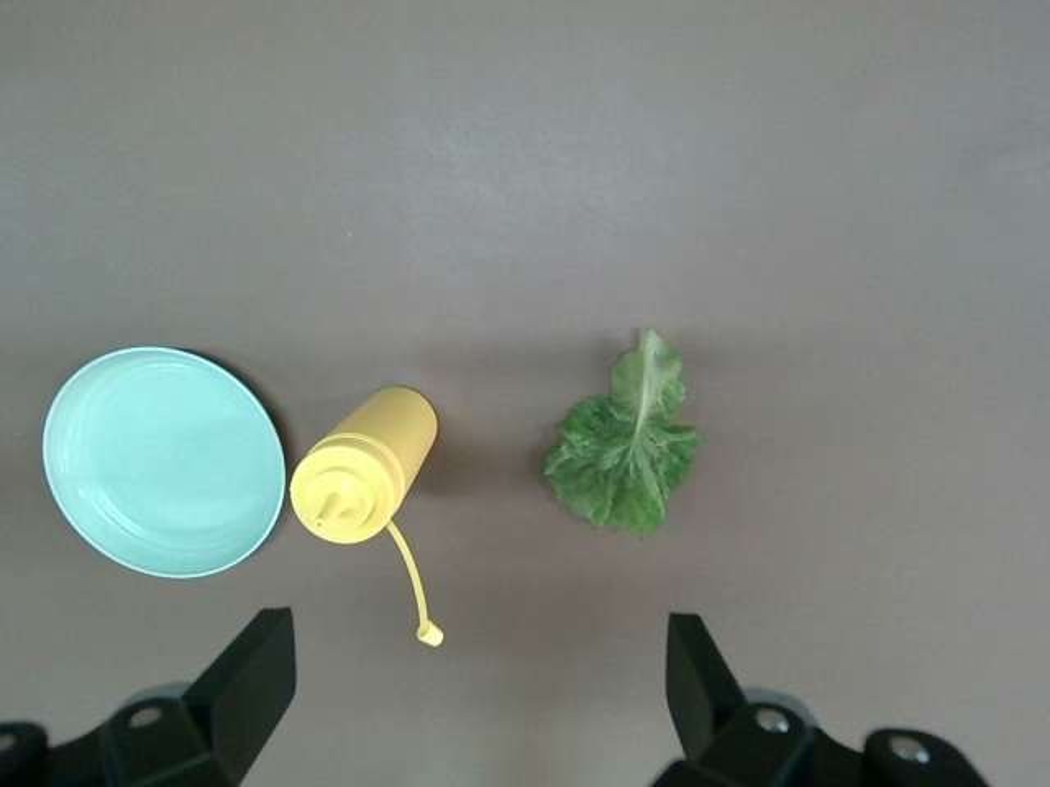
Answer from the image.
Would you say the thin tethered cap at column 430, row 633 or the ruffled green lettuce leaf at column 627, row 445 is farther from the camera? The ruffled green lettuce leaf.
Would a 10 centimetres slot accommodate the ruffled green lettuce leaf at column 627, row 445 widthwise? No.
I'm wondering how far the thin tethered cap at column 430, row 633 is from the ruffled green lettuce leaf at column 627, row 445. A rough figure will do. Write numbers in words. Twenty-four centimetres.
